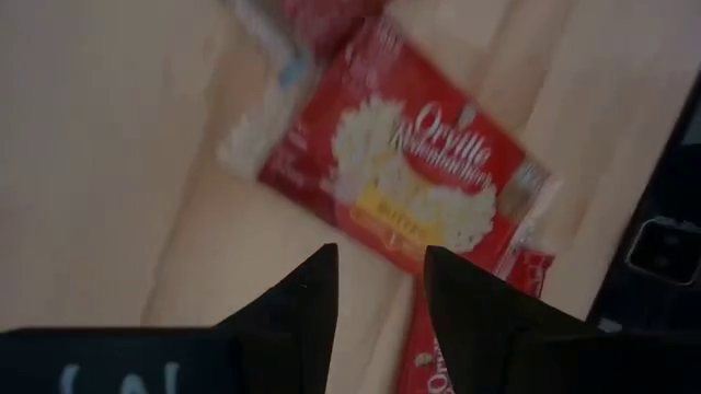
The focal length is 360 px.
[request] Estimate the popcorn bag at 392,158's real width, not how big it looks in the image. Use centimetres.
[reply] 10.4 cm
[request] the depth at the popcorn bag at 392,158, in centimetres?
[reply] 19.6 cm
